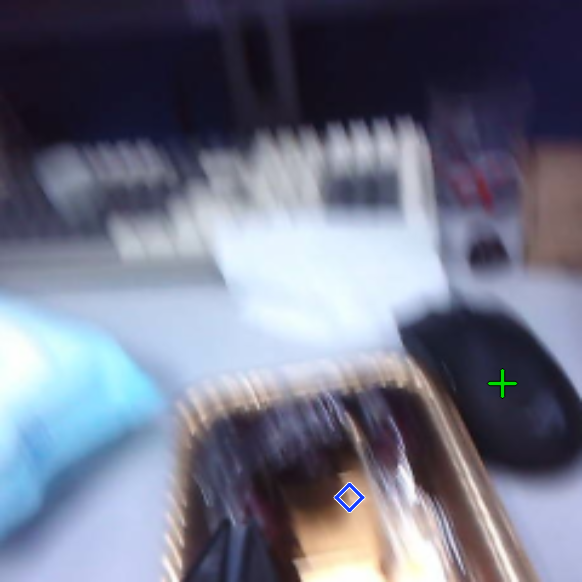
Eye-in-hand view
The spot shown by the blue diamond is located 18.3 cm from the end effector's fingertips.
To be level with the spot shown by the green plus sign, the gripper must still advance 15.3 cm.
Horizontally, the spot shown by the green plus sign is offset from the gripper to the right.
